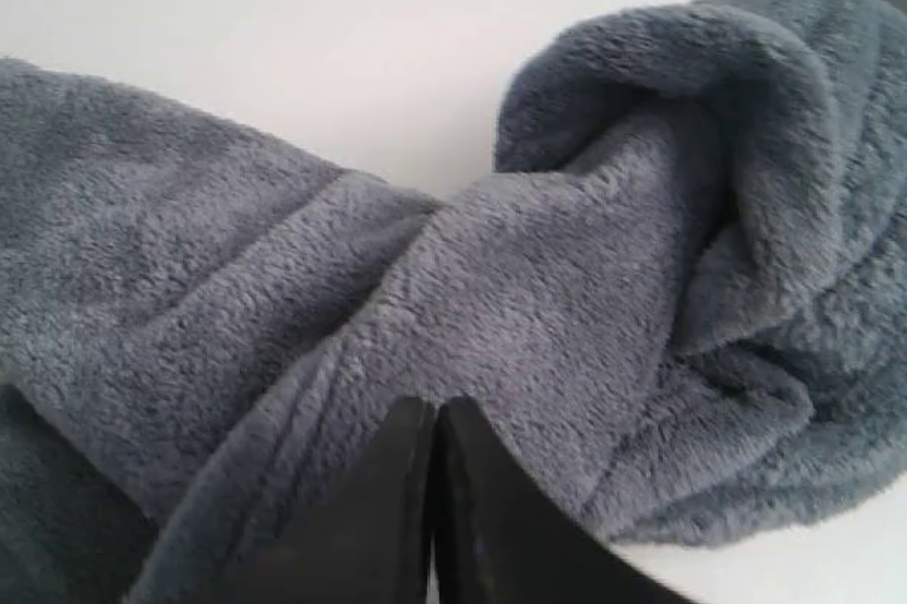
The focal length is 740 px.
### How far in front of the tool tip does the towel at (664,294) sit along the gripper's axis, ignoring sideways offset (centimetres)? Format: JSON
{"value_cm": 6.6}

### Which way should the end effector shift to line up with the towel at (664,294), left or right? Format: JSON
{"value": "right"}

